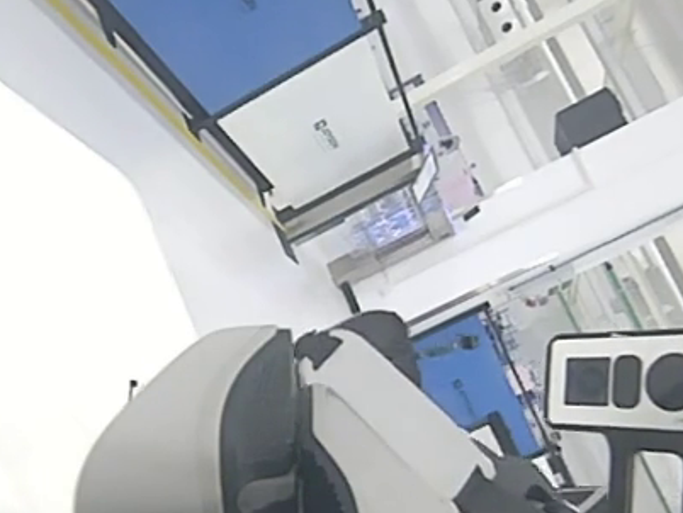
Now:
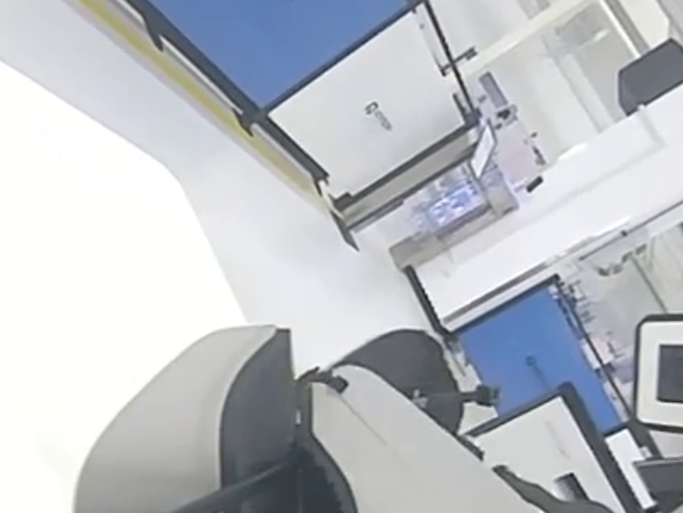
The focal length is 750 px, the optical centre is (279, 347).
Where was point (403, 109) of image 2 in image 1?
[350, 129]
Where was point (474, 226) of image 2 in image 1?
[411, 249]
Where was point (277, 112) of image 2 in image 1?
[227, 120]
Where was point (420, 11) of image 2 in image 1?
[373, 35]
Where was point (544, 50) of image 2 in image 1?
[487, 84]
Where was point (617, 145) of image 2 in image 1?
[550, 183]
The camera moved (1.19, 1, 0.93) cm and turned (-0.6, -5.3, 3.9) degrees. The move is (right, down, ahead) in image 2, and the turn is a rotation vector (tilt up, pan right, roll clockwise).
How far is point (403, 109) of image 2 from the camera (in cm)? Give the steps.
Same point in image 1: (350, 129)
Lens distortion: small
Without the rotation = (350, 129) rotated by (0.6, 5.3, -3.9) degrees = (406, 111)
Shift in x = 406 - 403 = 3 px, too small to triangulate
Estimated depth ≈ 326.3 cm
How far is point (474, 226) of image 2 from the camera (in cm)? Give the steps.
Same point in image 1: (411, 249)
Lens distortion: small
Without the rotation = (411, 249) rotated by (0.6, 5.3, -3.9) degrees = (477, 228)
Shift in x = 477 - 474 = 3 px, too small to triangulate
Estimated depth ≈ 385.1 cm
